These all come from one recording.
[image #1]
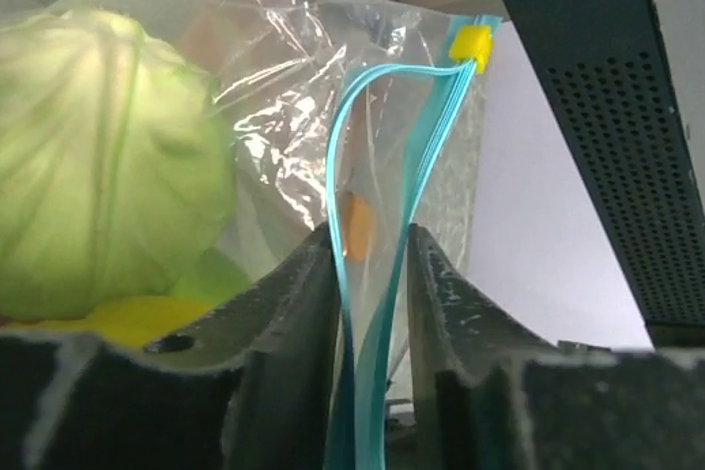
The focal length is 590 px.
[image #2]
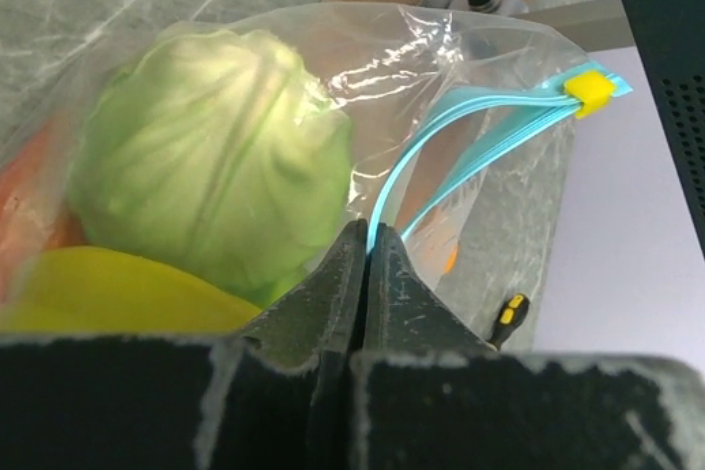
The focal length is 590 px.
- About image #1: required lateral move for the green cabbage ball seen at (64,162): left
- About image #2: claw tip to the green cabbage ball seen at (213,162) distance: 86 mm
